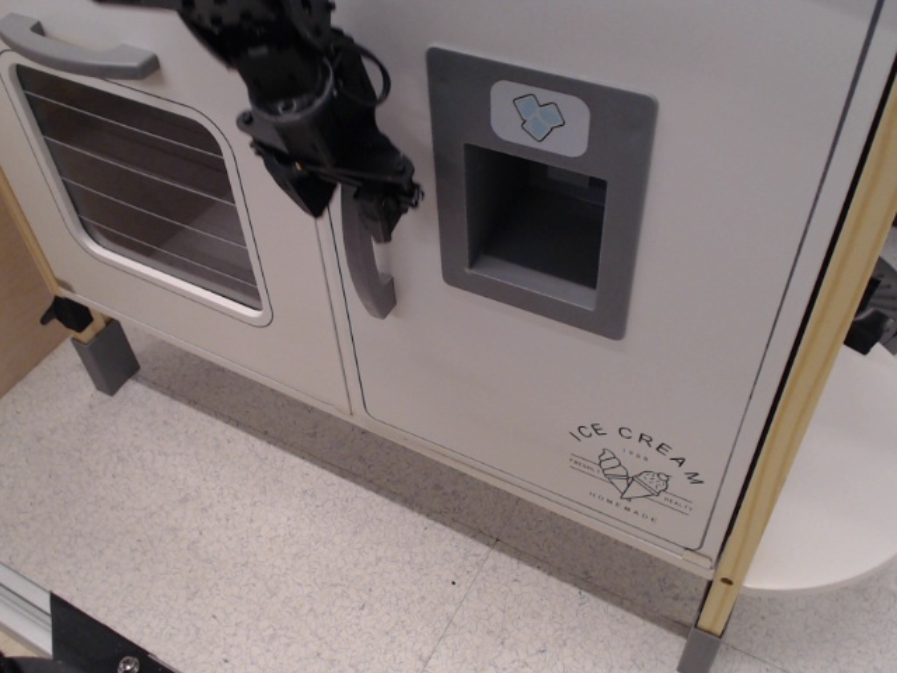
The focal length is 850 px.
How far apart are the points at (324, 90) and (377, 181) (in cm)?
5.8
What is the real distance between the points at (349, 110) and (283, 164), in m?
0.06
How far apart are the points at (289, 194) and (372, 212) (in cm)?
6.0
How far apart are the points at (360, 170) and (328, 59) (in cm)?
6.0
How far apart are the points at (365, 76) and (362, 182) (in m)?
0.05
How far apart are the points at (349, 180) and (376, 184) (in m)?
0.02
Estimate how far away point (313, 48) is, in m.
0.35
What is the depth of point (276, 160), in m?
0.44
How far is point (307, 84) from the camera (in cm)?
36.8
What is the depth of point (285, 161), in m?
0.45
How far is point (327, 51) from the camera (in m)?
0.37
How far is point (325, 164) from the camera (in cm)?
41.6
